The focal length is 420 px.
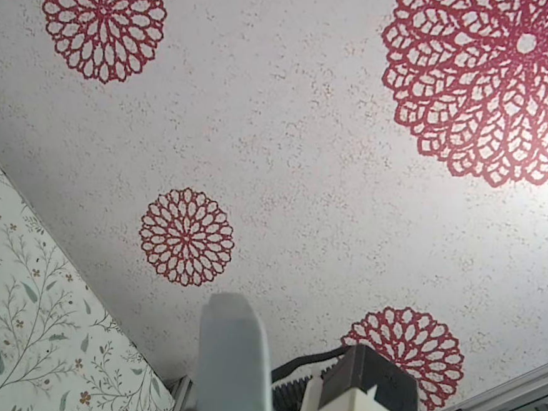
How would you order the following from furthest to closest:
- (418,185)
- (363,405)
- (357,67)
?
(418,185) → (357,67) → (363,405)

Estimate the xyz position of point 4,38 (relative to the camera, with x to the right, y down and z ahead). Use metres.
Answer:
(-0.454, -0.264, 0.651)

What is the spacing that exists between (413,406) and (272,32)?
0.561 m

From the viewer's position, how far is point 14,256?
58.2 centimetres

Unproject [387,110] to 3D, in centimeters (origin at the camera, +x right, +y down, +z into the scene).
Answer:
(16.6, -13.6, 65.5)

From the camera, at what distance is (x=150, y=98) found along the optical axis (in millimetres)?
667

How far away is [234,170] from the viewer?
693 mm

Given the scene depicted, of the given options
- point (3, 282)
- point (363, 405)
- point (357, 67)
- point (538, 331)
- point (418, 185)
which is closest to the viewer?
point (363, 405)

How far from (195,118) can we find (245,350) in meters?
0.635

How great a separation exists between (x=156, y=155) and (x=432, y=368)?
0.586m

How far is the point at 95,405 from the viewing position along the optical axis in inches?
22.83

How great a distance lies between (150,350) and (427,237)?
533 mm

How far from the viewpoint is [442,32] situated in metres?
0.621

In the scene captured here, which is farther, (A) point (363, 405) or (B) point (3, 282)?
(B) point (3, 282)

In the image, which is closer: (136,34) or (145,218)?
(136,34)

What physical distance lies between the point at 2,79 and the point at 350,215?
0.627m

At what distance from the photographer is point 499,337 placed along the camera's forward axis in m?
0.745

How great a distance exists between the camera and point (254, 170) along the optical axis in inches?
27.18

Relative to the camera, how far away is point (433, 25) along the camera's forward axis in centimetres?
61.9

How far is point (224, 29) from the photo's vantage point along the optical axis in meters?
0.632

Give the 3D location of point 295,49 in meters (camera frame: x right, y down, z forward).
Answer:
(0.028, -0.223, 0.635)

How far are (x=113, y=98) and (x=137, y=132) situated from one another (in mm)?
64

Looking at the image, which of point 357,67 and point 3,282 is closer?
point 3,282
